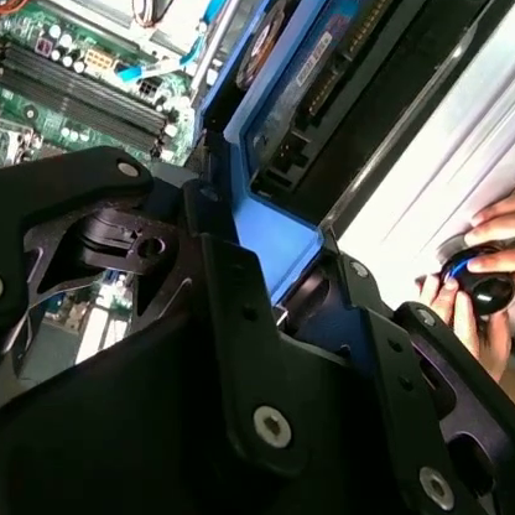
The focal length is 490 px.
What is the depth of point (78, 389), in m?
0.064
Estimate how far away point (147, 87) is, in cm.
37.3
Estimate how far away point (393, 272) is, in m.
0.489
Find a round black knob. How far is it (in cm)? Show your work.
Pixel: (492, 290)
Edge pixels: (463, 250), (493, 312)
Apparent size = √((493 - 463)² + (312 - 250)²) = 69 px
Real size ≈ 6.3 cm
Depth = focal length · real size / apparent size = 490 · 6.3 / 69 = 44.7 cm
